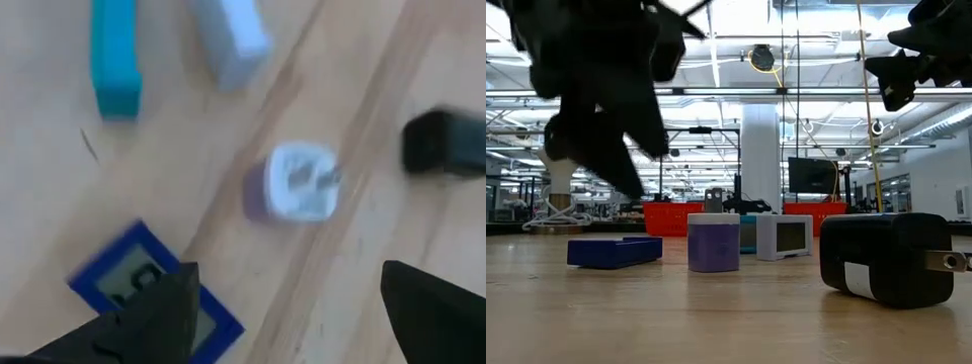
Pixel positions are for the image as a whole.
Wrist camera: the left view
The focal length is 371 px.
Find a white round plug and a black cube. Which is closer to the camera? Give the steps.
White round plug: at (297, 184), depth ≈ 14.2 cm
Black cube: at (449, 142), depth ≈ 17.6 cm
Depths: 14.2 < 17.6
Closer: white round plug
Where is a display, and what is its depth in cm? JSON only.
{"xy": [123, 271], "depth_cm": 13.8}
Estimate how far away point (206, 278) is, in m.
0.16
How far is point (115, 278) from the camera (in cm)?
13.7
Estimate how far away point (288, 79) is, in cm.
18.5
